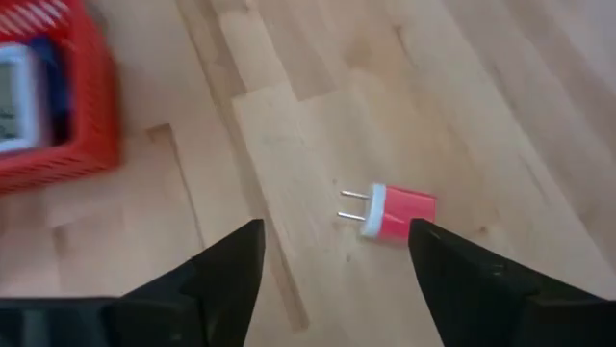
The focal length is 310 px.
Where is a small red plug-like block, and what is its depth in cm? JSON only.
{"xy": [398, 205], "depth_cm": 16.9}
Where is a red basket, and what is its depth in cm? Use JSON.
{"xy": [87, 155], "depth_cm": 16.1}
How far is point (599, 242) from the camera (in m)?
0.190
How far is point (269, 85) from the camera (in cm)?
22.4
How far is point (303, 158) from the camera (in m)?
0.208
